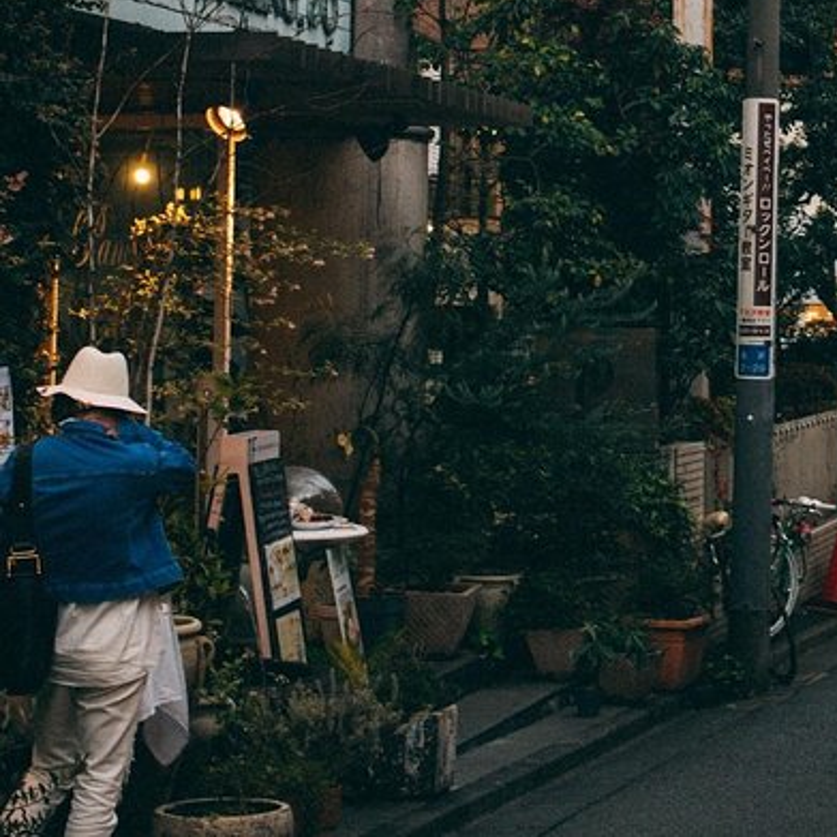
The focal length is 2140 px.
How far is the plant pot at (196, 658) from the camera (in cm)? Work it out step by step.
Endpoints: (185, 614), (200, 689)
Actual size ≈ 32.2 cm
Size in the image = √((200 - 185)² + (689 - 614)²) = 76 px
Distance = focal length · actual size / size in the image = 2140 · 32.2 / 76 = 906.7 cm
